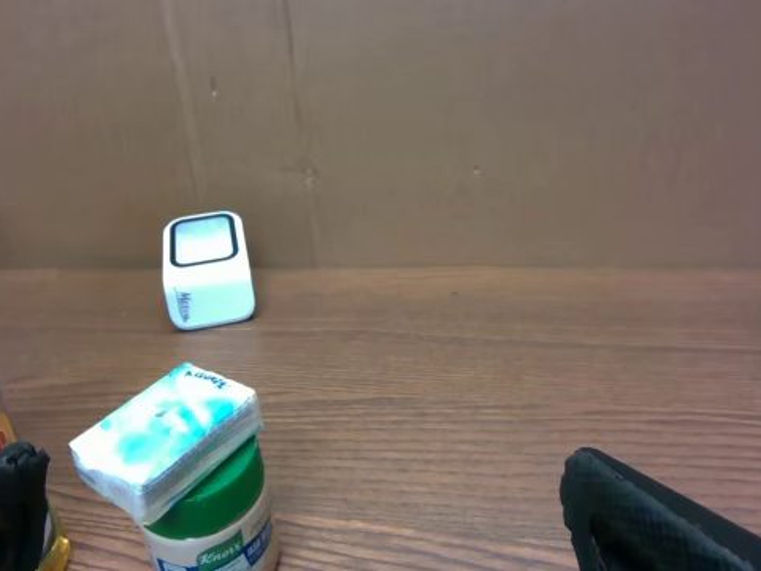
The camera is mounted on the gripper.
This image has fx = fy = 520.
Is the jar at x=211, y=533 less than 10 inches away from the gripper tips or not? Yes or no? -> yes
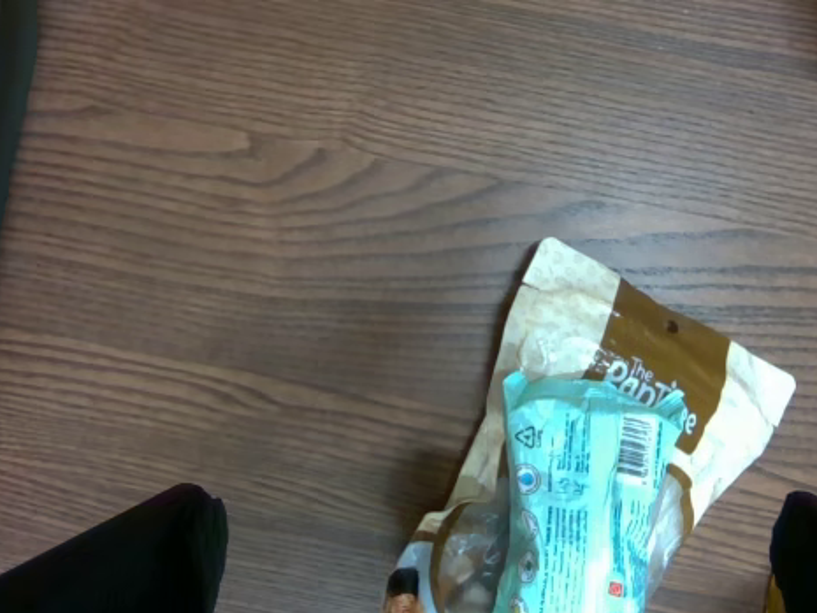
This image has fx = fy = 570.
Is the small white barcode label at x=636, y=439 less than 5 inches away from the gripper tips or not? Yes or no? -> no
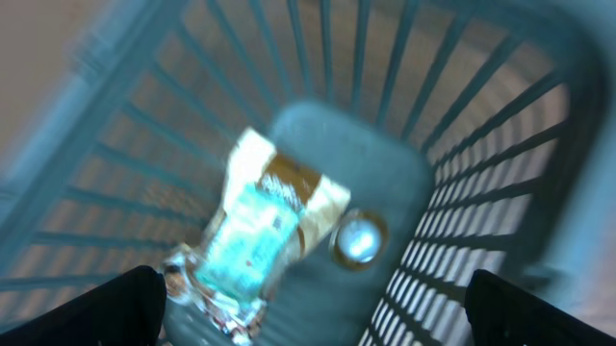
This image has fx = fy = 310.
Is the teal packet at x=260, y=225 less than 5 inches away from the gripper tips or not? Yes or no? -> no
